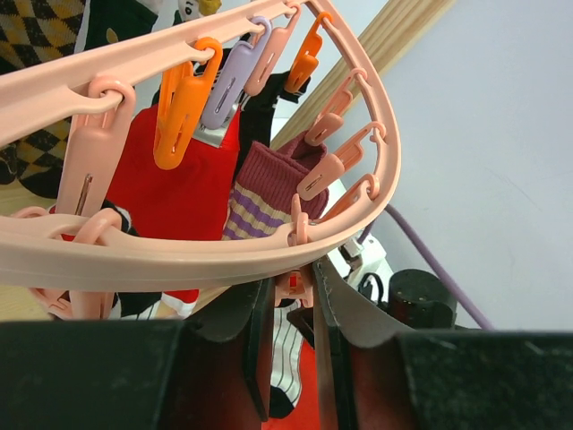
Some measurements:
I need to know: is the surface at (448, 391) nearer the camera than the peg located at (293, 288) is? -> yes
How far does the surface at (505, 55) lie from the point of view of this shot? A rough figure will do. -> approximately 63 cm
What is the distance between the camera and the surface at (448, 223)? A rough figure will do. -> approximately 75 cm
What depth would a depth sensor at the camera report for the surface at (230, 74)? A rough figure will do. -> approximately 18 cm
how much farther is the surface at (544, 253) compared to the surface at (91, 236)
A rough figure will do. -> approximately 55 cm
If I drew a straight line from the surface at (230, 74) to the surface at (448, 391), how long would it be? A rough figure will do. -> approximately 18 cm
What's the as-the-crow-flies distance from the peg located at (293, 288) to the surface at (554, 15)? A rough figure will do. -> approximately 71 cm
